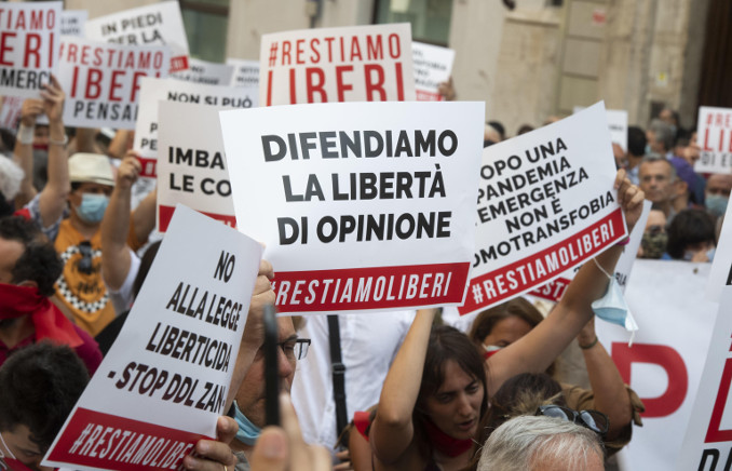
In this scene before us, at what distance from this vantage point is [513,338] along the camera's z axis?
4492 millimetres

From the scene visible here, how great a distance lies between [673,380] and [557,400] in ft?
5.63

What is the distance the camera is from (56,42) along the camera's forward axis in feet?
23.0

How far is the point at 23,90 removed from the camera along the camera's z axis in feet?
22.9

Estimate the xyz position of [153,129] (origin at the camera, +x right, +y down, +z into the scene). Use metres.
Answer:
(-1.16, -0.58, 6.00)

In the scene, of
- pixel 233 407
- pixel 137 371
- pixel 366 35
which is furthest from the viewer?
pixel 366 35

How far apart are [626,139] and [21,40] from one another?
607cm

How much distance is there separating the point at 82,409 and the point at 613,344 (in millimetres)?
3198

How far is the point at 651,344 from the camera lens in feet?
16.4

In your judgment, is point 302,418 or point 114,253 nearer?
point 302,418

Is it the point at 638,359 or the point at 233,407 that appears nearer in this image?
the point at 233,407

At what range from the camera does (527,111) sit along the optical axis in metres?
16.5

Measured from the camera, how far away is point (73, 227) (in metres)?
6.27

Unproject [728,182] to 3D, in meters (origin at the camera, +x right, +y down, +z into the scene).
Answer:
(3.16, -0.47, 9.55)

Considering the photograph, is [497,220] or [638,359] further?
[638,359]

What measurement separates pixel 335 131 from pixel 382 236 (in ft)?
1.09

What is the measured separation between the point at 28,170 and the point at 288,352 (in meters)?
4.66

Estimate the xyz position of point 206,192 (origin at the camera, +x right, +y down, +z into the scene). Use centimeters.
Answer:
(-66, -18, 452)

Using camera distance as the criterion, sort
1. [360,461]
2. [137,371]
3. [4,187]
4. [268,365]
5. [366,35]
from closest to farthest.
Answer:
[268,365] < [137,371] < [360,461] < [366,35] < [4,187]

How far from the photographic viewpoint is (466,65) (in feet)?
54.7

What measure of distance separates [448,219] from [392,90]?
1580mm

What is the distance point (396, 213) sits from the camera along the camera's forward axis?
322 centimetres

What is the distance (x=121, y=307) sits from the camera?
5.27 m
